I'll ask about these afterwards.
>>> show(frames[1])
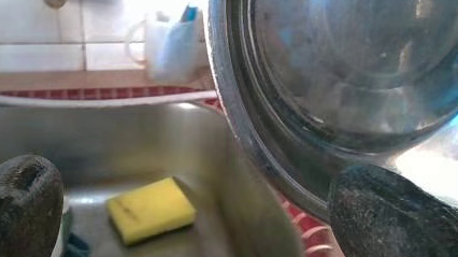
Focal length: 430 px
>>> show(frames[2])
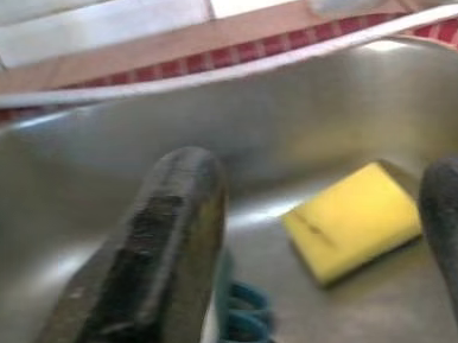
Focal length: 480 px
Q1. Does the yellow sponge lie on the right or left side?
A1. right

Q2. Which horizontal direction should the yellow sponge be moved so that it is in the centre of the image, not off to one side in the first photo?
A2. right

